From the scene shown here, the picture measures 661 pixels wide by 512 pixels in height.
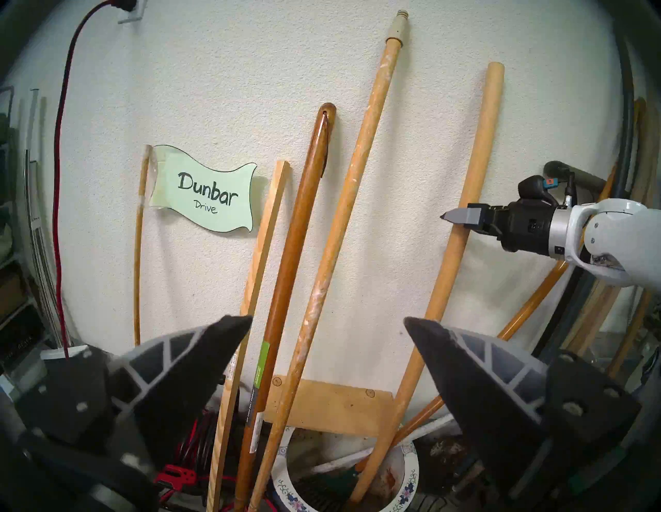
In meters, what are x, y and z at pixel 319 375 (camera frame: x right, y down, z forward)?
(-0.027, 0.347, 0.702)

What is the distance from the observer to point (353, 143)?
448 mm

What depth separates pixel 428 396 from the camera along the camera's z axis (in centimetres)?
73.1

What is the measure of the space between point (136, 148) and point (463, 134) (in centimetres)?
64.6

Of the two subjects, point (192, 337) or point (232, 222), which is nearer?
point (192, 337)

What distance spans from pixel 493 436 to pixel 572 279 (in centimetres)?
70.0

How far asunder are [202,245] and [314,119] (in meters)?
0.355

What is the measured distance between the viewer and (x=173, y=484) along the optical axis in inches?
15.67

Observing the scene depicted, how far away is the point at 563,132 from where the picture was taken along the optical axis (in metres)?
0.411

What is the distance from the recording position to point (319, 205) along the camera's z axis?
1.632 feet

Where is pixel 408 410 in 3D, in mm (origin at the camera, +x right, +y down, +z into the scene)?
(259, 502, 760)

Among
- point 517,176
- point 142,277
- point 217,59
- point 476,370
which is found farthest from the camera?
point 142,277

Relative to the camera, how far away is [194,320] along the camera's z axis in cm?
63.4

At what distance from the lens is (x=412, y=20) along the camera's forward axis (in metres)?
0.356

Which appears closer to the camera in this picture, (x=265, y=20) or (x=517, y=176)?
(x=265, y=20)

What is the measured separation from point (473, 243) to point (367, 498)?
755 millimetres

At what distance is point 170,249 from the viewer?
551 mm

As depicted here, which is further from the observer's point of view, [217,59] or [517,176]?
[517,176]

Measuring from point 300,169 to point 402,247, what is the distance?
0.263 meters

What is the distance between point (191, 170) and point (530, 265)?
77.4 centimetres

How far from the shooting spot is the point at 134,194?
19.66 inches

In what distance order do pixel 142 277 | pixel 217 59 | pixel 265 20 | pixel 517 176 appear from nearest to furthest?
pixel 265 20
pixel 217 59
pixel 517 176
pixel 142 277

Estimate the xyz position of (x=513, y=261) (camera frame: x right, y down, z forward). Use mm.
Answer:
(423, 16, 534)
